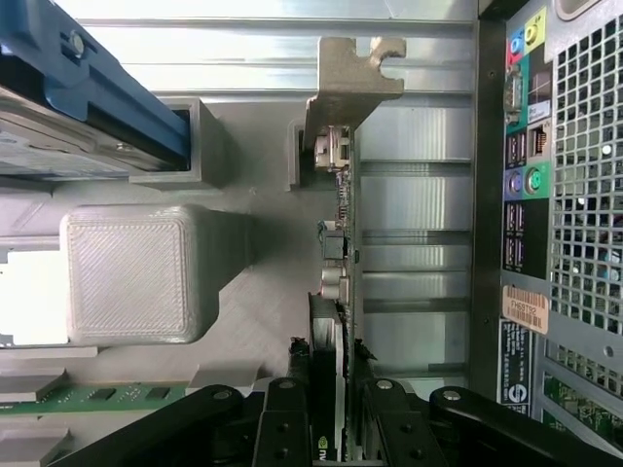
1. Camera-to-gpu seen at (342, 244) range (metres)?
0.142
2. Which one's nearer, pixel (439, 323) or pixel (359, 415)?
pixel (359, 415)
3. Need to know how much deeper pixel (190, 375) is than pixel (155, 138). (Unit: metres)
0.074
